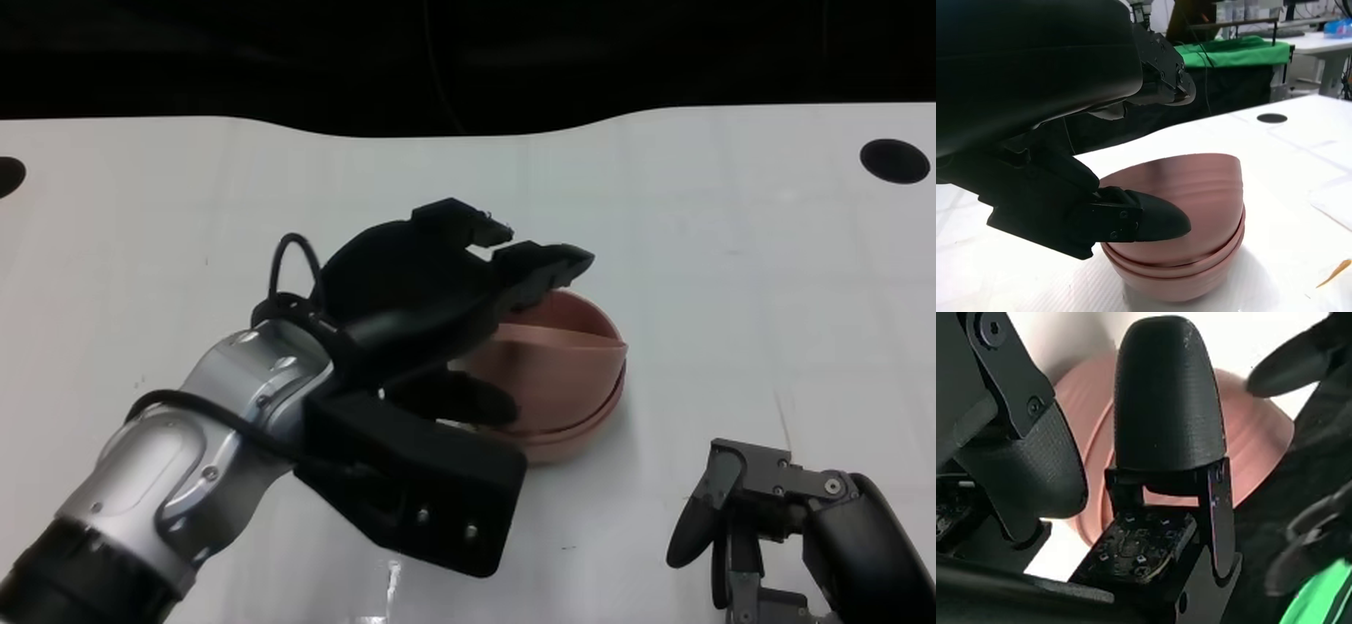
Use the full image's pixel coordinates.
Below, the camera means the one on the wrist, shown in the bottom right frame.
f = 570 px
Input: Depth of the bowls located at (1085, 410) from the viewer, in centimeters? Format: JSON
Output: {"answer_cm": 29.9}
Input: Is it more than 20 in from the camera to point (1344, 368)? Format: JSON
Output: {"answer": false}
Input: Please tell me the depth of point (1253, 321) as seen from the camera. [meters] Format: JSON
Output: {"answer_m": 0.530}
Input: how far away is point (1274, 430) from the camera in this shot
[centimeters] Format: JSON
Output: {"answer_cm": 29.5}
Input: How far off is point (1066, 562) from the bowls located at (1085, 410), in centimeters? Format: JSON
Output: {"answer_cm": 15.1}
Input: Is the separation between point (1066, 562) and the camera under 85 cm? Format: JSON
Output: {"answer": true}
